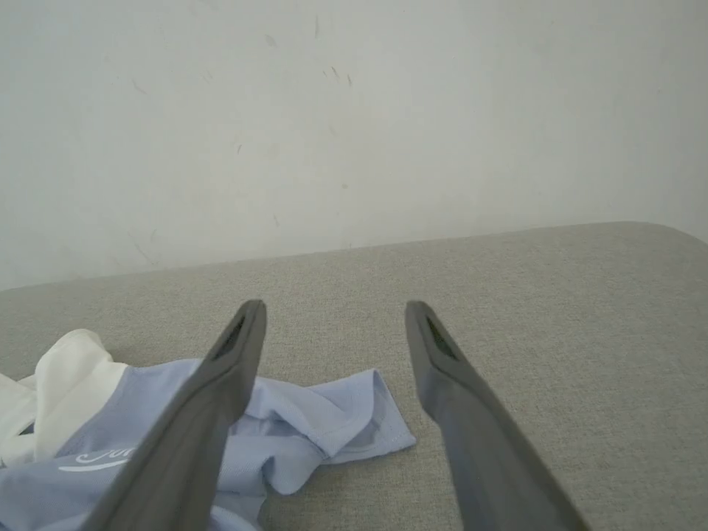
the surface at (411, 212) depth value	611 mm.
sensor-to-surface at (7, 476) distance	190 mm.
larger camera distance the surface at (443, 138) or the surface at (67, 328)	The surface at (443, 138).
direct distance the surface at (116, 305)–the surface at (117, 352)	103 mm.
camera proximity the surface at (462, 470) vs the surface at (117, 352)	The surface at (462, 470).
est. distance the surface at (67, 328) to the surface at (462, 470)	467 mm.
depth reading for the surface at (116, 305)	420 mm.
